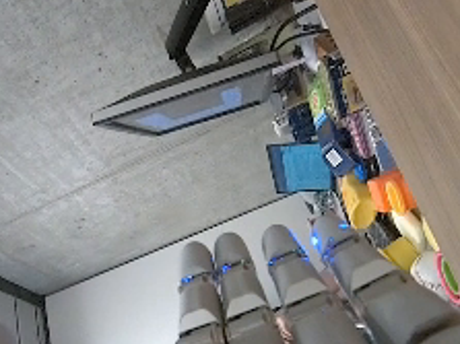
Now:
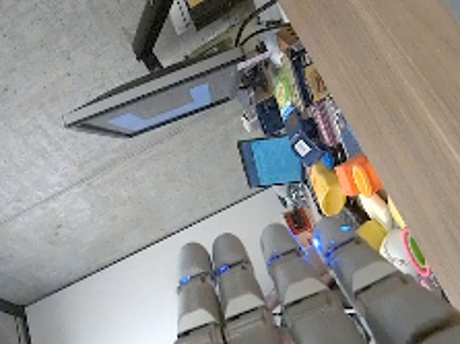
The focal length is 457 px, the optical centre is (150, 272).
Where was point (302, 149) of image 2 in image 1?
[333, 158]
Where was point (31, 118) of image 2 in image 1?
[61, 111]
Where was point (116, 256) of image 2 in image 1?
[138, 252]
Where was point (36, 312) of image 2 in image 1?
[55, 302]
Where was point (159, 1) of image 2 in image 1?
[195, 0]
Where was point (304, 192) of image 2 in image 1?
[332, 200]
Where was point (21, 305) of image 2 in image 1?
[41, 295]
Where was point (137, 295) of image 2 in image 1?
[158, 291]
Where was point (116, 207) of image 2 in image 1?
[140, 203]
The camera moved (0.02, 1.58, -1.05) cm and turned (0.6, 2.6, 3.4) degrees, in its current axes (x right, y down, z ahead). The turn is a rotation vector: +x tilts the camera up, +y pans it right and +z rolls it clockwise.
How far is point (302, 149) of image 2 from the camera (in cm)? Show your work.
In image 1: (333, 158)
Lens distortion: small, but non-square pixels can throw off triangulation
Depth by eye ≈ 102.0 cm
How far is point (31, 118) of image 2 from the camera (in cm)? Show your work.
In image 1: (61, 111)
Lens distortion: small, but non-square pixels can throw off triangulation
Depth by eye ≈ 159.1 cm
